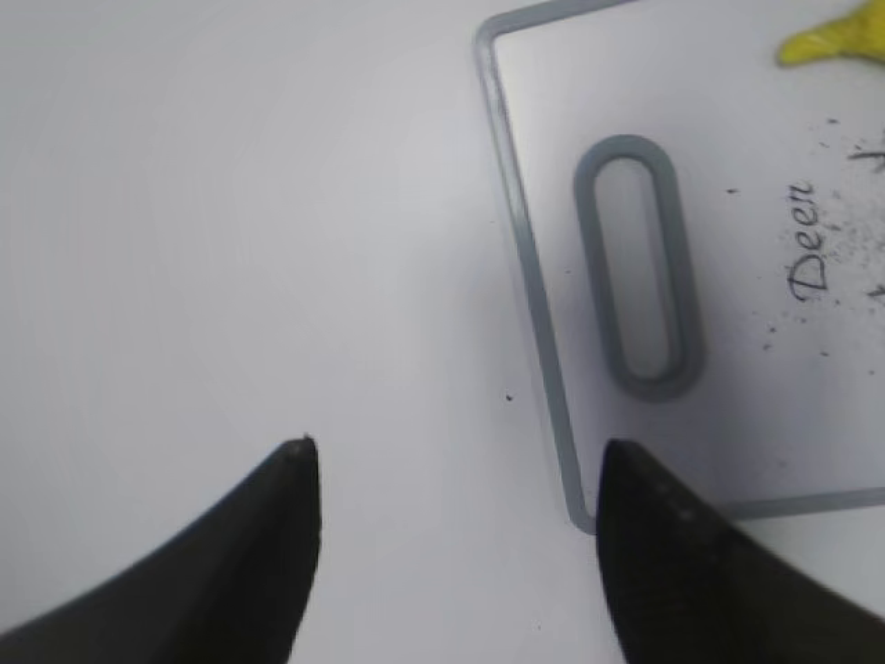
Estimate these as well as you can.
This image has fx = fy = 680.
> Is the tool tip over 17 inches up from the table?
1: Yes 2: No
2
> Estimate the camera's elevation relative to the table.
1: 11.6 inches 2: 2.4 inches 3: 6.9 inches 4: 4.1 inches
1
